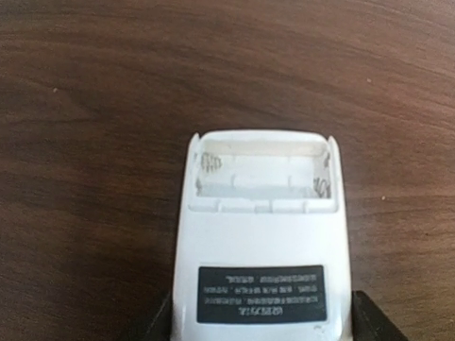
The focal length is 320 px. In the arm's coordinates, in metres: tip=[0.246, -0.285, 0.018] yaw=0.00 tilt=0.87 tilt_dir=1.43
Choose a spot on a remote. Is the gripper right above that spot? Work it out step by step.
Remote: at (262, 248)
Where the gripper would land: (261, 308)
Error right in the picture ≈ -0.001 m
Error up in the picture ≈ 0.019 m
Picture right, in the arm's axes = (cos(yaw), sin(yaw)) = (cos(0.00), sin(0.00)) = (1.000, 0.000)
Picture up, in the arm's axes = (-sin(yaw), cos(yaw)) = (0.000, 1.000)
Move = error right × picture right + error up × picture up = -0.001 × (1.000, 0.000) + 0.019 × (0.000, 1.000) = (-0.001, 0.019) m
Target = tip + move = (0.246, -0.285) + (-0.001, 0.019) = (0.245, -0.266) m
Length of the move = √((-0.001)² + 0.019²) = 0.019 m
Lined up (within 0.02 m)? 0.019 < 0.02, so yes
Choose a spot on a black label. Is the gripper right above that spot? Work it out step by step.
Black label: at (262, 293)
Where the gripper would land: (261, 308)
Error right in the picture ≈ -0.002 m
Error up in the picture ≈ 0.005 m
Picture right, in the arm's axes = (cos(yaw), sin(yaw)) = (cos(0.00), sin(0.00)) = (1.000, 0.000)
Picture up, in the arm's axes = (-sin(yaw), cos(yaw)) = (0.000, 1.000)
Move = error right × picture right + error up × picture up = -0.002 × (1.000, 0.000) + 0.005 × (0.000, 1.000) = (-0.002, 0.005) m
Target = tip + move = (0.246, -0.285) + (-0.002, 0.005) = (0.244, -0.280) m
Length of the move = √((-0.002)² + 0.005²) = 0.005 m
Lined up (within 0.02 m)? 0.005 < 0.02, so yes
